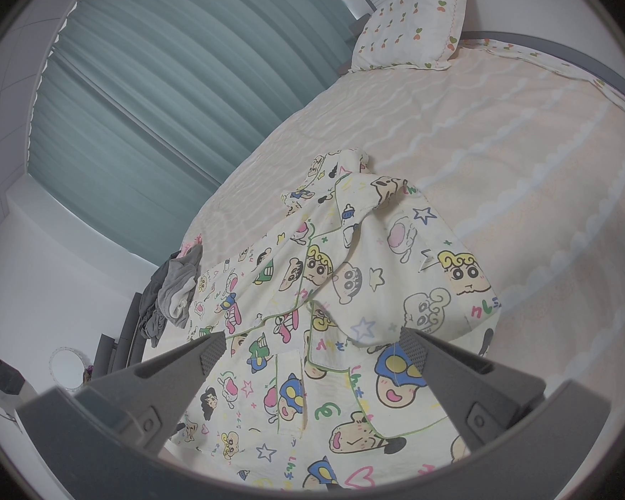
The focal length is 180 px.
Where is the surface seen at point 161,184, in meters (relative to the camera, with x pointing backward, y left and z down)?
(-1.337, 1.396, -0.595)

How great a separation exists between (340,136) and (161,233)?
2192mm

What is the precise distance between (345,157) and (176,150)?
64.87 inches

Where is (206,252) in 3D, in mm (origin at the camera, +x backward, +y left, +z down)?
(-618, 385, 12)

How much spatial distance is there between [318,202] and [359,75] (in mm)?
797

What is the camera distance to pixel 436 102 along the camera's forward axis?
236mm

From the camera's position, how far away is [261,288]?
0.274m

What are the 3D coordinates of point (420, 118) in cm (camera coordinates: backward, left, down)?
(-24.7, -18.8, -22.4)

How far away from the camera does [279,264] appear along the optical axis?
273 mm

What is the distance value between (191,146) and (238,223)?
1.252 m

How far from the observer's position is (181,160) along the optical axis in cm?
124.6

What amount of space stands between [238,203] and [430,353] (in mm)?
713

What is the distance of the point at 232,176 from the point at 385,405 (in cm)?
130.5

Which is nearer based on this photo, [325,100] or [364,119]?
[364,119]

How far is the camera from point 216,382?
243 mm

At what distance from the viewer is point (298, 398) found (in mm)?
163

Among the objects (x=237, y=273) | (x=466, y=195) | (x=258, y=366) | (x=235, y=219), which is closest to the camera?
(x=466, y=195)

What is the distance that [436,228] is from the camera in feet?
0.531

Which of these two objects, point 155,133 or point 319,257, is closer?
point 319,257

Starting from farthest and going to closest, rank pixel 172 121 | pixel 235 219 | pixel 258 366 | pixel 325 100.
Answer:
pixel 172 121 > pixel 325 100 > pixel 235 219 > pixel 258 366

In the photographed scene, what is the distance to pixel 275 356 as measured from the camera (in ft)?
0.689

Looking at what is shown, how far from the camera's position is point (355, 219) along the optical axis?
0.657 feet

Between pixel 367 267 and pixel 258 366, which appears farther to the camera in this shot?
pixel 258 366
